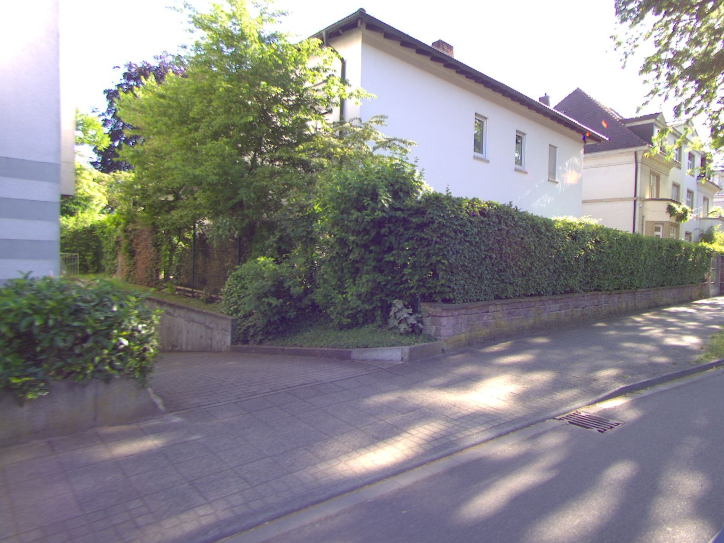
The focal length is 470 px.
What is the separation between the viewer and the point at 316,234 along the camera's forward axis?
8.77m

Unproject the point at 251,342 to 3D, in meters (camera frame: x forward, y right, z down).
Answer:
(8.96, -2.07, 1.29)

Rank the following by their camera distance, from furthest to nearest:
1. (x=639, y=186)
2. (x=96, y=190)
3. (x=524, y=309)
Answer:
(x=96, y=190), (x=639, y=186), (x=524, y=309)

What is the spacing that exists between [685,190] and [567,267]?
102ft

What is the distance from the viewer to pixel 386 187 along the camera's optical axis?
7282mm

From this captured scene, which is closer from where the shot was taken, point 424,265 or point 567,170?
point 424,265

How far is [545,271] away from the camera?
28.8 ft

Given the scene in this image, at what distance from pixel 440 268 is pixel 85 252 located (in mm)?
20715

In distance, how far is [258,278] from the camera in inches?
314

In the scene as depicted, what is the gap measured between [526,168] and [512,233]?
11.0m

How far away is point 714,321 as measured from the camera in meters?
10.8

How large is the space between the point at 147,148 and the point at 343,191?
9.81 metres

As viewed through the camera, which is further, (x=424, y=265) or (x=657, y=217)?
(x=657, y=217)

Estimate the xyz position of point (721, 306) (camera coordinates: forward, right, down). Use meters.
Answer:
(14.09, 11.36, 1.07)

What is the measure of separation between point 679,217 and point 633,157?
4.87 metres

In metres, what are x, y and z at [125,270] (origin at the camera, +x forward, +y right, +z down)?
(18.65, -9.12, -0.05)

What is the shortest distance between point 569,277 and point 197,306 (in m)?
8.24

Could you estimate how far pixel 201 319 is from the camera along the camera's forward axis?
10497 mm

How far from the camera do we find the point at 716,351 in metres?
7.38

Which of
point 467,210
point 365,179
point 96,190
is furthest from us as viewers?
point 96,190

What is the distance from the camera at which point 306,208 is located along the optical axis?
9.72 meters

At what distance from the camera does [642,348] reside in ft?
24.5

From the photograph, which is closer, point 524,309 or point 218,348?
point 524,309
